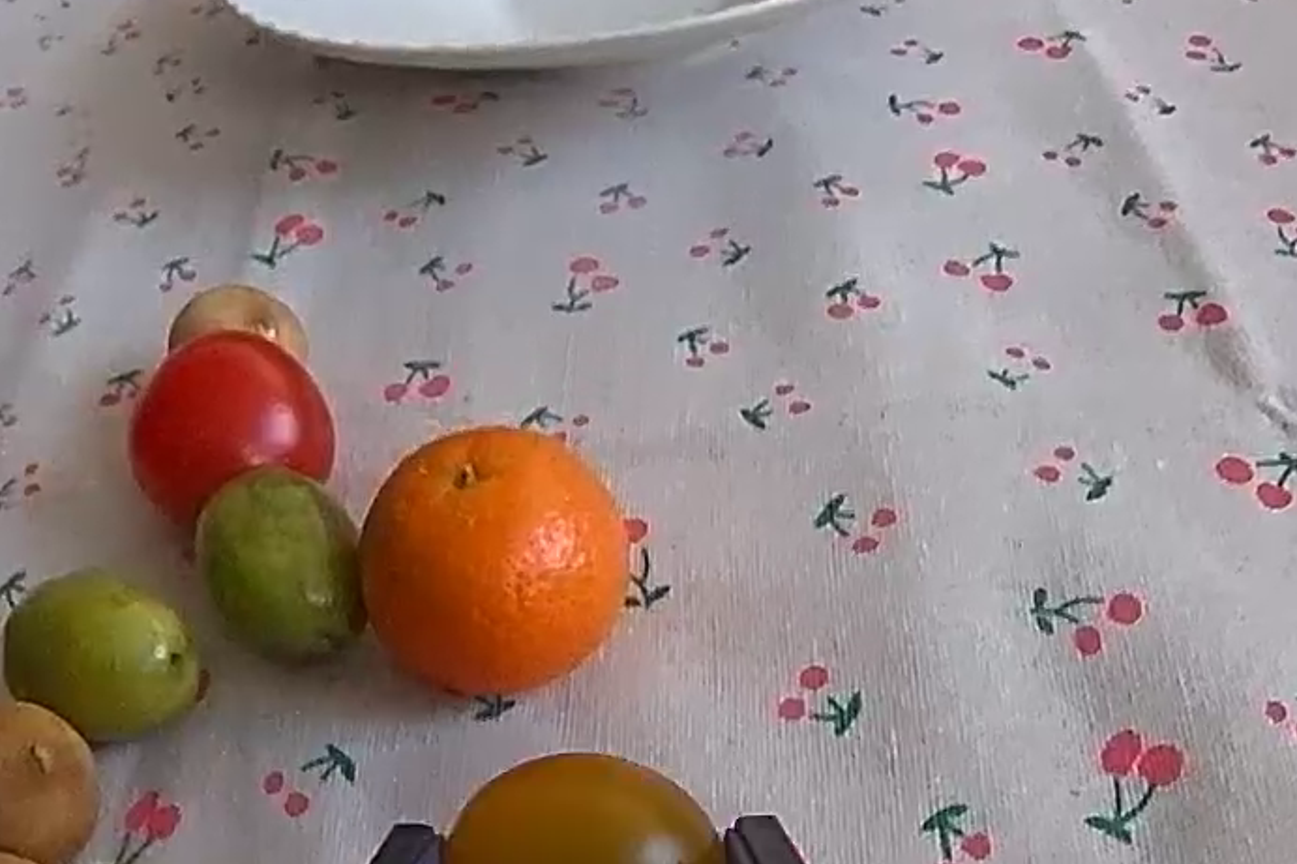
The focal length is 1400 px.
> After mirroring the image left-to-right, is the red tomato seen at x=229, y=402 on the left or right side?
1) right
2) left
1
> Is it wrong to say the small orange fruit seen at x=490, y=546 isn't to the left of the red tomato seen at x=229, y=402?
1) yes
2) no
2
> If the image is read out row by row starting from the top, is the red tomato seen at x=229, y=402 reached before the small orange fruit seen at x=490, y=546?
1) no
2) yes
2
